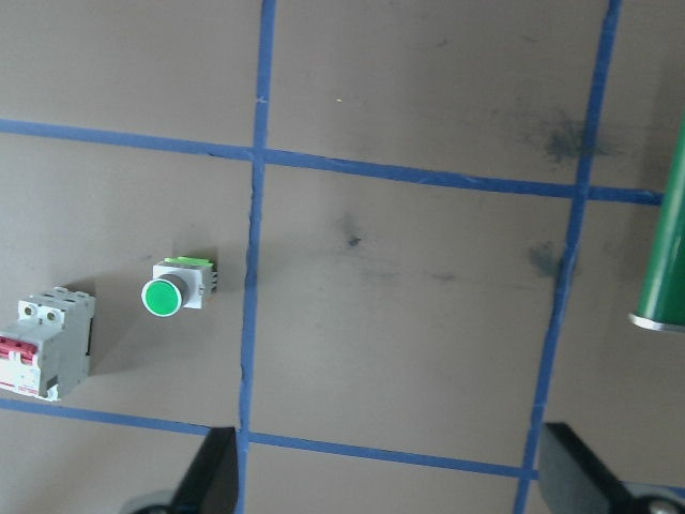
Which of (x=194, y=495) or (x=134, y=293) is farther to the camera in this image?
(x=134, y=293)

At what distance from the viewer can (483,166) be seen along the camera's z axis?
1.215ft

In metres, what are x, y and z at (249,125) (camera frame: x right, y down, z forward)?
(-0.075, -0.097, 0.375)

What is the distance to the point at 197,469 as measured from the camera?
120 mm

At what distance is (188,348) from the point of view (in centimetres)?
41.5

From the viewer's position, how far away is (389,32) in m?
0.36

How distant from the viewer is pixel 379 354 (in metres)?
0.41

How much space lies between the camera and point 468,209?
0.38 m

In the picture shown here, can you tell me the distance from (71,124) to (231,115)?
0.418 ft

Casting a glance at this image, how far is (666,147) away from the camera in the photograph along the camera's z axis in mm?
359

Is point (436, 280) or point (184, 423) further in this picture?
point (184, 423)

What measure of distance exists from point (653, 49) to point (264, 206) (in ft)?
0.99

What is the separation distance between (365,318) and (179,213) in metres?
0.17

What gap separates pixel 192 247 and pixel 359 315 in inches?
5.69

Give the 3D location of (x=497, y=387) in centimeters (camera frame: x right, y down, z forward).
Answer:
(12.1, 10.9, 40.5)

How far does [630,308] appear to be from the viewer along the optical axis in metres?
0.39

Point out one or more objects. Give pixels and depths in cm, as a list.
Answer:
- boxy white circuit breaker (44, 349): 35.3 cm

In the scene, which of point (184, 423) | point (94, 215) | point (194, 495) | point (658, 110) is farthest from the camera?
point (184, 423)
